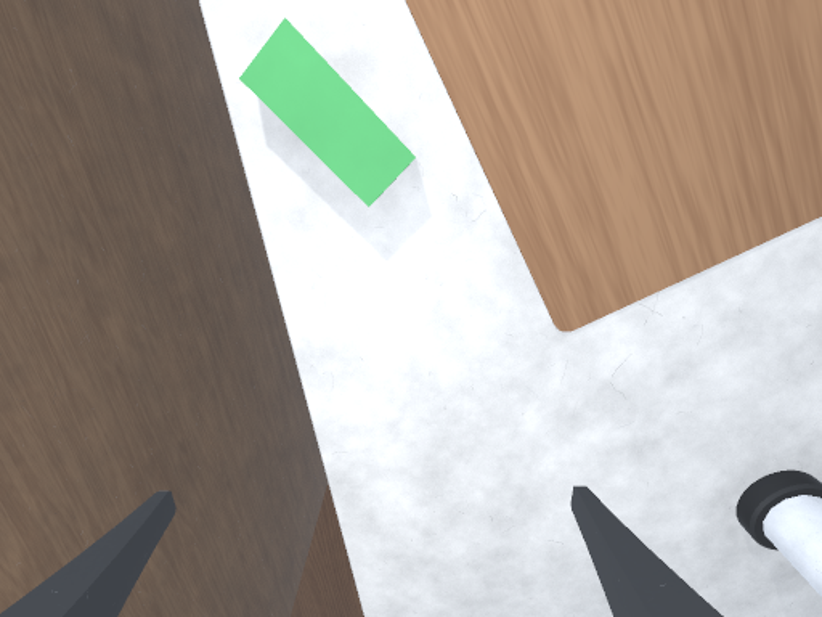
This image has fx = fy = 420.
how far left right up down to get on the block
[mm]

52 mm to the left, 101 mm up

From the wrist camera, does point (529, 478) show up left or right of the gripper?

right

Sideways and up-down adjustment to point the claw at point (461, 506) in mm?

66 mm to the right, 294 mm down

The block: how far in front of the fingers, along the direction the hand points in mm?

257 mm

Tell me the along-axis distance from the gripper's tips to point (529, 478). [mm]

275 mm

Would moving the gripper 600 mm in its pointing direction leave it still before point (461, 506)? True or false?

false

